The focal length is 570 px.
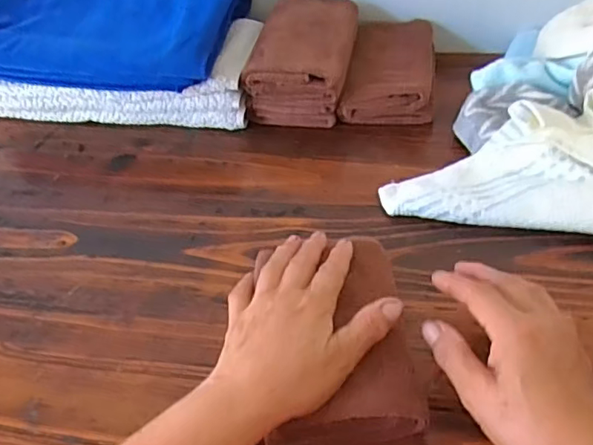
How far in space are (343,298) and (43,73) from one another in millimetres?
435

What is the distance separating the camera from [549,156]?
0.504 m

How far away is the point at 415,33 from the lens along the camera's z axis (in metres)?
0.649

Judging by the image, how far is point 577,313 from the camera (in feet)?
1.388

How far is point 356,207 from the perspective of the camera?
0.525m

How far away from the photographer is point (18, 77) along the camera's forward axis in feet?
2.081

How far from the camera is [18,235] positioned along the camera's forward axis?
54.3 centimetres

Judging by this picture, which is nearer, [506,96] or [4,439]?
[4,439]

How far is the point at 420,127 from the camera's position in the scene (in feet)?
1.998

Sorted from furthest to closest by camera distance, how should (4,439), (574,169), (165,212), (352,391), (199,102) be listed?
(199,102) > (165,212) > (574,169) > (4,439) > (352,391)

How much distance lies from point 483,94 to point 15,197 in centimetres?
48.6

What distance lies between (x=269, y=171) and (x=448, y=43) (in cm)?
29.1

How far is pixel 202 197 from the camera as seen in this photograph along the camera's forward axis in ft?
1.823

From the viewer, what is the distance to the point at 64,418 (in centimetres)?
40.4

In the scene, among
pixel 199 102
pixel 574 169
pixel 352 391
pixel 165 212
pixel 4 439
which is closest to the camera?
pixel 352 391

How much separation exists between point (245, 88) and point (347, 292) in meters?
0.281

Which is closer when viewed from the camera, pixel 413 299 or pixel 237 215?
pixel 413 299

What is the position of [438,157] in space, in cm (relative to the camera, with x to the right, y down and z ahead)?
(14.3, -6.5, 56.7)

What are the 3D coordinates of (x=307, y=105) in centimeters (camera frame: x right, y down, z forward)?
(1.2, -12.3, 59.4)

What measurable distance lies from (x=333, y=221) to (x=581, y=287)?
20.8 cm

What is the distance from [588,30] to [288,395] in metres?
0.454

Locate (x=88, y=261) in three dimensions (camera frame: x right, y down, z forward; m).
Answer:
(-0.187, 0.035, 0.511)

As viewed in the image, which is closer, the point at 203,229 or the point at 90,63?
the point at 203,229
